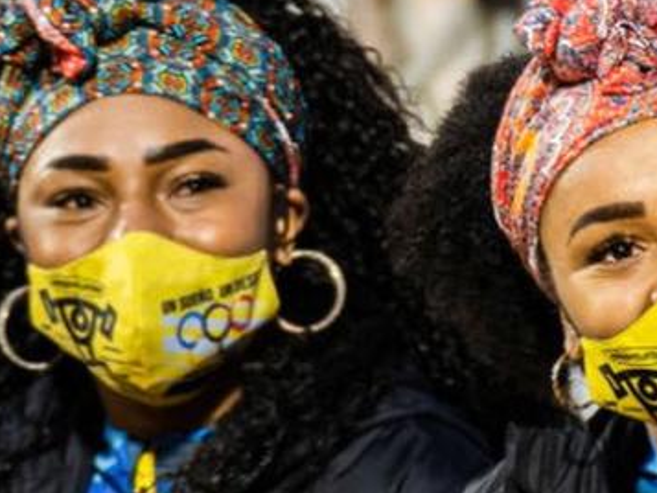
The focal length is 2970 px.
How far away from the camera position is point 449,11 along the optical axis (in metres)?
6.74

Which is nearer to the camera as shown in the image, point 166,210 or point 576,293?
point 576,293

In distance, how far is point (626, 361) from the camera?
133 inches

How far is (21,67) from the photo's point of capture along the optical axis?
430 cm

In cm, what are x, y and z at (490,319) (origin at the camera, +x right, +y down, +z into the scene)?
(21, 10, 394)

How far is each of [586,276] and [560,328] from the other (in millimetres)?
464

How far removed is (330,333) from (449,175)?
16.3 inches

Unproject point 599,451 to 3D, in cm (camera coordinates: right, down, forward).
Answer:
(33, 25, 358)

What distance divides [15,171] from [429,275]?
0.67 m

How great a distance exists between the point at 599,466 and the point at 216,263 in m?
0.74

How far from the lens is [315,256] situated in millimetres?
4248

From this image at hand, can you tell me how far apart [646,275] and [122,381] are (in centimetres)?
97

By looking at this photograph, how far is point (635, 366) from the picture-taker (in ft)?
11.0

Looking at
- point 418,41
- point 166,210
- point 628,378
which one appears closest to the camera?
point 628,378

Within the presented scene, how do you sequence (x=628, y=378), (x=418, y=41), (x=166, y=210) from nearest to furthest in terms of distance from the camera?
(x=628, y=378), (x=166, y=210), (x=418, y=41)

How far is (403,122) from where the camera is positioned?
453 cm

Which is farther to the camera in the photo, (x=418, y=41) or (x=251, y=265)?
(x=418, y=41)

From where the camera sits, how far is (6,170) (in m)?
4.33

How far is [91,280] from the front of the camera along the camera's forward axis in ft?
13.4

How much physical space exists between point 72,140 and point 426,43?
2723mm

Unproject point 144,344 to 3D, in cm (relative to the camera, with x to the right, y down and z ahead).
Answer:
(-25, 13, 402)

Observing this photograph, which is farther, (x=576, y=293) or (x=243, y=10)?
(x=243, y=10)

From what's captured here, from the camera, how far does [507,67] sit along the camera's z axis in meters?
3.98
